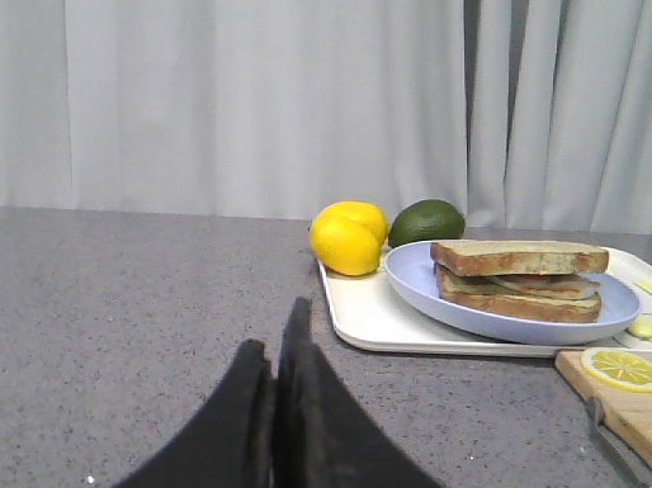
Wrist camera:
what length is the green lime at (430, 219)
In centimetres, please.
7.6 cm
